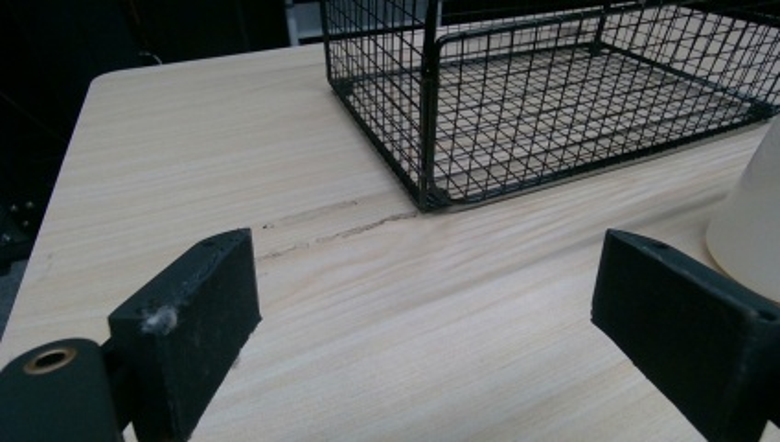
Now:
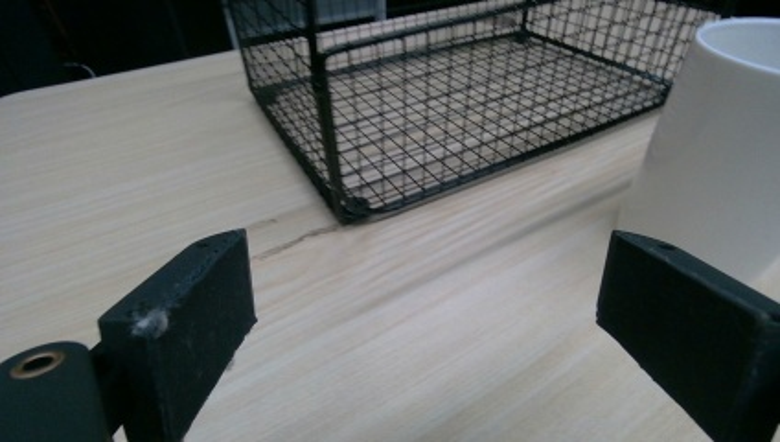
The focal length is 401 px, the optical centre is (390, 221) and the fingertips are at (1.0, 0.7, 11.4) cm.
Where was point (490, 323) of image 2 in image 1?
[573, 319]
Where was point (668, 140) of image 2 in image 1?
[769, 160]
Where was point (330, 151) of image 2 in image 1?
[426, 138]
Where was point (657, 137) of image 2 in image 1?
[759, 155]
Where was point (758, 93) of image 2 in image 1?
out of view
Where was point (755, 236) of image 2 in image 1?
out of view
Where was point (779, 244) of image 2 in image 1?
out of view
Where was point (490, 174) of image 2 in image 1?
[569, 176]
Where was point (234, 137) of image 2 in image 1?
[314, 123]
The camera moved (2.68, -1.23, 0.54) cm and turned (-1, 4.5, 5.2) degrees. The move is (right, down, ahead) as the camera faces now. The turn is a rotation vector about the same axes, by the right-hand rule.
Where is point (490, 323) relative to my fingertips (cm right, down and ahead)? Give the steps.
Match in image 1: (573, 319)
Lens distortion: small
Without the rotation = (573, 319) rotated by (1, -4.5, -5.2) degrees = (543, 294)
Disparity in x = 543 − 490 = 53 px
Pixels from centre = 543 − 390 = 153 px
Depth = (focal length × move right − pixels from centre × move ahead) ÷ disparity = (401 × 2.68 − 153 × 0.54) ÷ 53 = (1074.68 − 82.62) ÷ 53 = 992.06 ÷ 53 = 18.7 cm
Right of the camera = (x − centre x) × depth ÷ focal length = (490 − 390) × 18.7 ÷ 401 = 4.7 cm
Down from the camera = (y − centre y) × depth ÷ focal length = (323 − 221) × 18.7 ÷ 401 = 4.8 cm
Offset = (right, down, depth) − fingertips = (4.7, 4.8, 18.7) − (1.0, 0.7, 11.4) = (3.7, 4.1, 7.3) cm
Between the fingers? no
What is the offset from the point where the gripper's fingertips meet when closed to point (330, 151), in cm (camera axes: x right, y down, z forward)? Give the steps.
Match in image 1: (426, 138)
Lens distortion: small
Without the rotation = (426, 138) rotated by (1, -4.5, -5.2) degrees = (387, 129)
Disparity in x = 387 − 330 = 57 px
Pixels from centre = 387 − 390 = -3 px
Depth = (focal length × move right − pixels from centre × move ahead) ÷ disparity = (401 × 2.68 − (-3) × 0.54) ÷ 57 = (1074.68 − (-1.62)) ÷ 57 = 1076.3 ÷ 57 = 18.9 cm
Right of the camera = (x − centre x) × depth ÷ focal length = (330 − 390) × 18.9 ÷ 401 = -2.8 cm
Down from the camera = (y − centre y) × depth ÷ focal length = (151 − 221) × 18.9 ÷ 401 = -3.3 cm
Offset = (right, down, depth) − fingertips = (-2.8, -3.3, 18.9) − (1.0, 0.7, 11.4) = (-3.8, -4.0, 7.5) cm
Between the fingers? no
